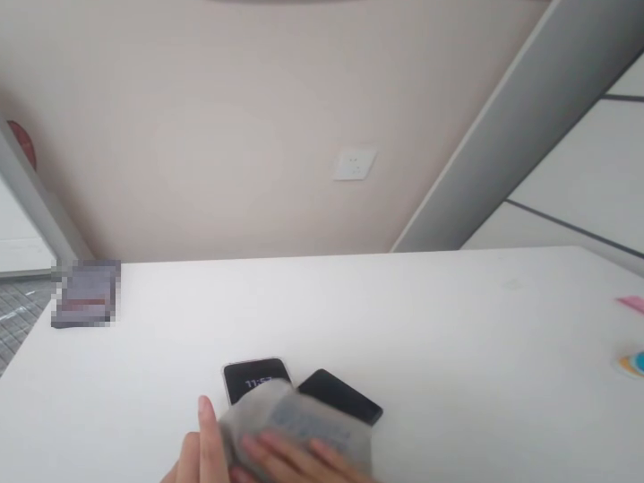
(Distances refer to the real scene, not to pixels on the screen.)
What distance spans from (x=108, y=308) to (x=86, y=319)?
3.4cm

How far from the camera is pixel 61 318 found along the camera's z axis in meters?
0.27

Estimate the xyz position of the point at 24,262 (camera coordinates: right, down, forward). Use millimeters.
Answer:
(-661, 48, 476)

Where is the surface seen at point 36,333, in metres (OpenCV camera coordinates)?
(-0.356, 0.150, 0.254)

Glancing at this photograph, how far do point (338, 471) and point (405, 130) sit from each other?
933 mm

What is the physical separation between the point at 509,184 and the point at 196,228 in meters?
0.74

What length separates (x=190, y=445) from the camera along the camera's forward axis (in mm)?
167

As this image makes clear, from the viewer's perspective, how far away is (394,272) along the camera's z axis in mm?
488

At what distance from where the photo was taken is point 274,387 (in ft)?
0.84

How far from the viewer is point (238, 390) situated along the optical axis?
258 millimetres

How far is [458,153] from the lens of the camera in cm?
89.8

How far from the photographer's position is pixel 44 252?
489mm

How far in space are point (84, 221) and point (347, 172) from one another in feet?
2.34

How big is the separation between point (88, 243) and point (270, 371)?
67.5 centimetres

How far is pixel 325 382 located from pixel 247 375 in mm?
80

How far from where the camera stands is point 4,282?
492 mm

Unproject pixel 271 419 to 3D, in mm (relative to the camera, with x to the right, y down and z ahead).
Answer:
(-39, 210, 226)

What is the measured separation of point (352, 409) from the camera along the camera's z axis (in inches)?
10.26
